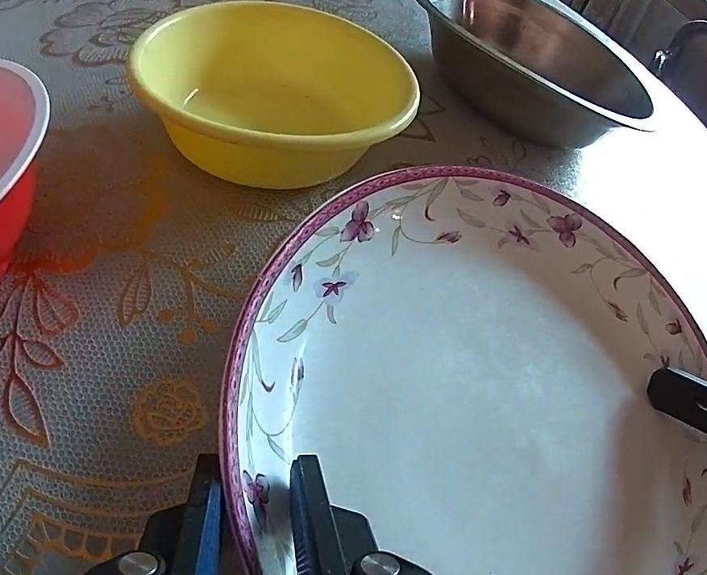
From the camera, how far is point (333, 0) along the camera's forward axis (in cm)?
32.8

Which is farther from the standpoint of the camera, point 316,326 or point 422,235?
point 422,235

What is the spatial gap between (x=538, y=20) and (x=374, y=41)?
0.566 feet

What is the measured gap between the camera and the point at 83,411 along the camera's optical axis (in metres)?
0.124

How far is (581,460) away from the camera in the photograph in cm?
15.5

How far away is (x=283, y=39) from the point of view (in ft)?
0.703

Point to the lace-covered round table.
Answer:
[114, 341]

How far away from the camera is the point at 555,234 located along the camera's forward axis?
19.8 centimetres

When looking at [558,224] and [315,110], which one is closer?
[558,224]

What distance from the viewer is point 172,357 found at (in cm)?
14.2

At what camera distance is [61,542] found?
10.2 centimetres

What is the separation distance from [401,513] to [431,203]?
0.110 m

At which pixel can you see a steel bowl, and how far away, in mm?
[533,51], 305 mm

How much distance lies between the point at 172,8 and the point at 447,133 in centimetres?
19.3

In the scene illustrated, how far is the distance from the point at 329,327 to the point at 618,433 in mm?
119

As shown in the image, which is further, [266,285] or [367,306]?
[367,306]

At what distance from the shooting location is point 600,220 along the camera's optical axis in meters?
0.195

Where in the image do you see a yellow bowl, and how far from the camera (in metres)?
[275, 91], 0.223 metres

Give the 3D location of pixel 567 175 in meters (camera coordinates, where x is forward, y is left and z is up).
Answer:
(0.264, -0.126, 0.066)

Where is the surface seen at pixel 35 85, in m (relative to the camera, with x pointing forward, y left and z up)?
(0.124, 0.096, 0.068)
